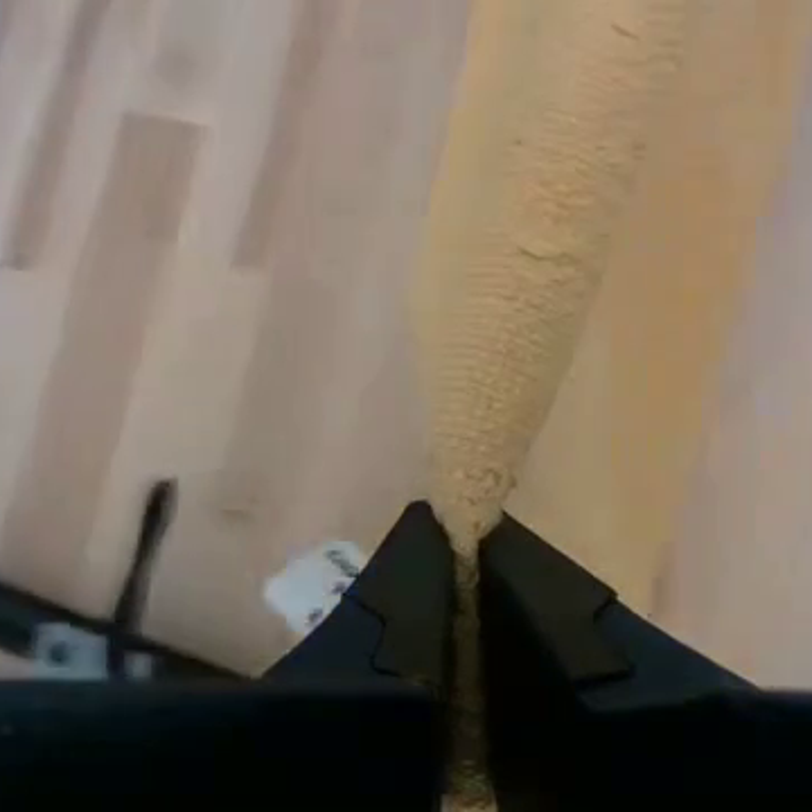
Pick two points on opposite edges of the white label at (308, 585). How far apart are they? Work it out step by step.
Actual span ≈ 4.2 cm
Edge pixels: (279, 615), (351, 543)
Apparent span = √((351 - 279)² + (615 - 543)²) = 102 px
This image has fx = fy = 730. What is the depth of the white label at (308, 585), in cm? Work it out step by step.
Distance from the camera = focal length × actual span / apparent span = 730 × 4.2 / 102 = 30.1 cm
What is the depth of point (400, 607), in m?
0.072
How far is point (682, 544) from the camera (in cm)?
26.6
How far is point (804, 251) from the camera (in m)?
0.262
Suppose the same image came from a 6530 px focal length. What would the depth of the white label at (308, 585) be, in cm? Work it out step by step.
Distance from the camera = focal length × actual span / apparent span = 6530 × 4.2 / 102 = 268.9 cm
